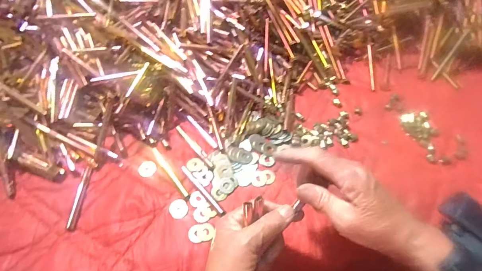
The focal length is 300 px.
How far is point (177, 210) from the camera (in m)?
0.400
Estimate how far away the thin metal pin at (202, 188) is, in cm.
40.9
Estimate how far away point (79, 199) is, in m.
0.409
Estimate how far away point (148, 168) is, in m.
0.433
